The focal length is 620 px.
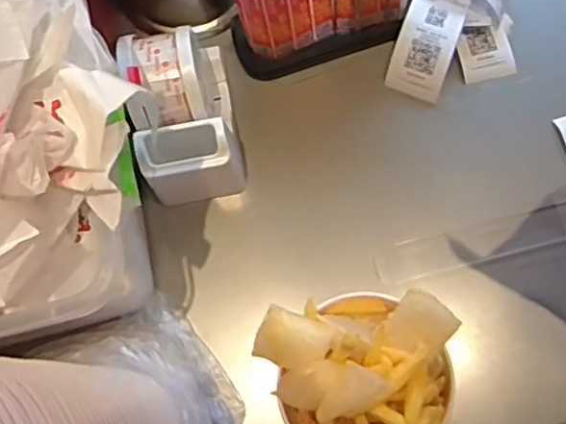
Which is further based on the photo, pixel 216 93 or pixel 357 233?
pixel 357 233

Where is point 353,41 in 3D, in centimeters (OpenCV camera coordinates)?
(7.2, -17.4, 62.7)

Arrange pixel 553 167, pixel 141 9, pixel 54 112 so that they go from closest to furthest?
pixel 54 112 < pixel 553 167 < pixel 141 9

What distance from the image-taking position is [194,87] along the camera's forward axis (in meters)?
0.533

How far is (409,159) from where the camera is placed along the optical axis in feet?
2.160

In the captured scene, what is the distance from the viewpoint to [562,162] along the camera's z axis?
586 millimetres

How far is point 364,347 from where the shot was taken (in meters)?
0.443

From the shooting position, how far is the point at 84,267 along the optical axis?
45.1cm

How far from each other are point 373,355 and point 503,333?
0.203 metres

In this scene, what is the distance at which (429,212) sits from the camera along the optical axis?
25.56 inches

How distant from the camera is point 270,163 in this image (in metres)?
0.711

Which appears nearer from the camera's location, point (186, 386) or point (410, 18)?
point (186, 386)

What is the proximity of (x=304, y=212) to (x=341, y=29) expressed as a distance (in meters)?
0.204

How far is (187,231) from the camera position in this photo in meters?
0.605

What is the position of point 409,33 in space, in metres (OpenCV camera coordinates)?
(0.125, -0.177, 0.601)

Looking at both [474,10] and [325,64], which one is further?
[325,64]

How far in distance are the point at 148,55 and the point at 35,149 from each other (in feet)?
0.570

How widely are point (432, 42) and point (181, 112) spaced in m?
0.251

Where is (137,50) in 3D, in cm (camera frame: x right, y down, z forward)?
(-12.2, -13.7, 54.1)

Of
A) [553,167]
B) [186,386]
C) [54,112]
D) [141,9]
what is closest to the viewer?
[54,112]

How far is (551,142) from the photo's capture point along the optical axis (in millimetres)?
593

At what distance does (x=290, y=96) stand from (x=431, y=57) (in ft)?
0.569

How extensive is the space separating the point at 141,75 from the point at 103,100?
162 mm
